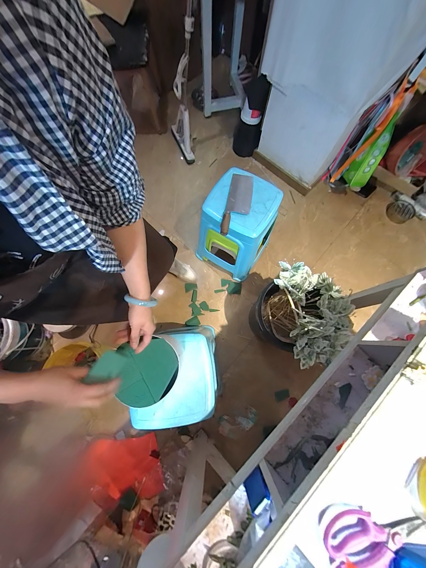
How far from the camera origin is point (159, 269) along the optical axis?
0.746m

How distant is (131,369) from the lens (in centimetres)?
48.4

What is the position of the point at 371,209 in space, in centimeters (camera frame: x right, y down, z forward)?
(103.2, -48.4, 133.0)

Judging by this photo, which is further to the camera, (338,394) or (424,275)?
(424,275)

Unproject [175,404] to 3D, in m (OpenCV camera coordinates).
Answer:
(-0.120, 0.383, 0.649)

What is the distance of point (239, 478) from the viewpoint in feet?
1.546

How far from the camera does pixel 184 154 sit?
1.379 m

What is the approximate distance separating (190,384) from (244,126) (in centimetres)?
149.2

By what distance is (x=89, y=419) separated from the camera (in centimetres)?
100.2

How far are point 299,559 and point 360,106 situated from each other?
4.664 ft

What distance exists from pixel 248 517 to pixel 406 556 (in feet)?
0.893

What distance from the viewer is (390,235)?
1.340 metres

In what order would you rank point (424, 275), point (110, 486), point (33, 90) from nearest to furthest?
point (33, 90), point (424, 275), point (110, 486)

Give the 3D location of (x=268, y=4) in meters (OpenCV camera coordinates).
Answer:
(0.280, -1.417, 1.033)

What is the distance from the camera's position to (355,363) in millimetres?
524

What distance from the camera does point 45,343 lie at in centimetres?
107.3

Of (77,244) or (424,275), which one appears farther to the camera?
(424,275)

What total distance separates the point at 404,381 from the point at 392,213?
1.405 m

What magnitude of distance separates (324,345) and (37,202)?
0.803 metres

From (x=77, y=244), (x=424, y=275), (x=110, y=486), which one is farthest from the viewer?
(x=110, y=486)

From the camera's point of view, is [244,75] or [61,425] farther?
[244,75]

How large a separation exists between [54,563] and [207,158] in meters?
1.964

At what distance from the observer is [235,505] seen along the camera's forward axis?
1.463 feet
